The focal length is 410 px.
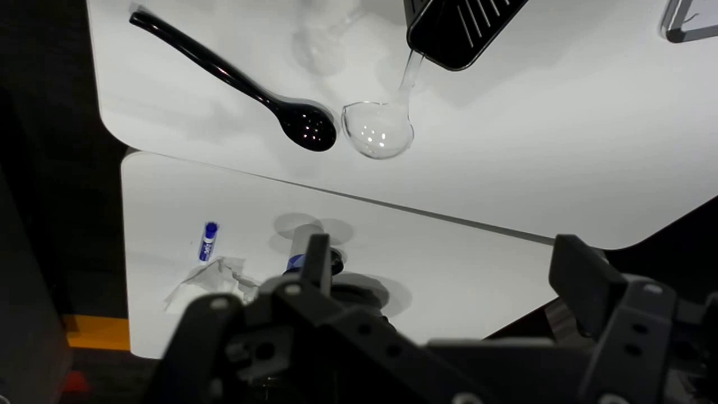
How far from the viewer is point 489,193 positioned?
2.136 feet

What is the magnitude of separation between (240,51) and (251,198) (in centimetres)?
25.9

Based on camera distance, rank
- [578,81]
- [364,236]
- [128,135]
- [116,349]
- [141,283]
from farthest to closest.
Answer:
[116,349] > [141,283] > [364,236] > [128,135] > [578,81]

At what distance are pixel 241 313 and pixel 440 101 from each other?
1.450 ft

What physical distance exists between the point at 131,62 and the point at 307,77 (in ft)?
0.614

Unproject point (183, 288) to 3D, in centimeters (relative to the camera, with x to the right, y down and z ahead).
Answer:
(-37.7, 18.1, 87.2)

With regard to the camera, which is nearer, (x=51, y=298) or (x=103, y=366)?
(x=51, y=298)

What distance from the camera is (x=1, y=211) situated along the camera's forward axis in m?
1.503

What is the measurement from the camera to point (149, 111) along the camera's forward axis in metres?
0.497

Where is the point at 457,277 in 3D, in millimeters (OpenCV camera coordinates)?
(205, 159, 879)

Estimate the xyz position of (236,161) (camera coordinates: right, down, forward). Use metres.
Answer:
(-0.173, -0.057, 0.571)

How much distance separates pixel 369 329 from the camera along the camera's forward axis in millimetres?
92

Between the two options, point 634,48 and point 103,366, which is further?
point 103,366

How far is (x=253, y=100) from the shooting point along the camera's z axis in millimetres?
489

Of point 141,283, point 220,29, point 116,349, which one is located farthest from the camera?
point 116,349

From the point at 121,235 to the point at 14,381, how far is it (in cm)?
86.7

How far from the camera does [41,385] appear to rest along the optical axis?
2546mm

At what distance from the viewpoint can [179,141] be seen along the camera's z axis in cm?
53.6

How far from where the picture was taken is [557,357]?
0.092 m

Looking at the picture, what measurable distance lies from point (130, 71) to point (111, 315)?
9.686 ft

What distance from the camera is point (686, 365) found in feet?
0.377

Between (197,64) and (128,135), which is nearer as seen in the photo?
(197,64)

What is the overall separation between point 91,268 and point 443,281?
7.292 ft
